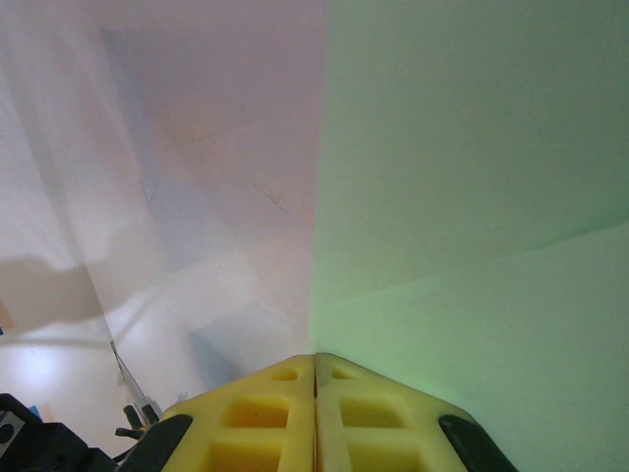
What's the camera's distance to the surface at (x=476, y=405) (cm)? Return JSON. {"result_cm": 6}
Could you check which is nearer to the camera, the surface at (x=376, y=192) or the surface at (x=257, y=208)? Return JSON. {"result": "surface at (x=376, y=192)"}
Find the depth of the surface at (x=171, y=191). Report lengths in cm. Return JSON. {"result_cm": 15}
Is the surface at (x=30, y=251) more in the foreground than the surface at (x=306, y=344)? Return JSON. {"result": false}
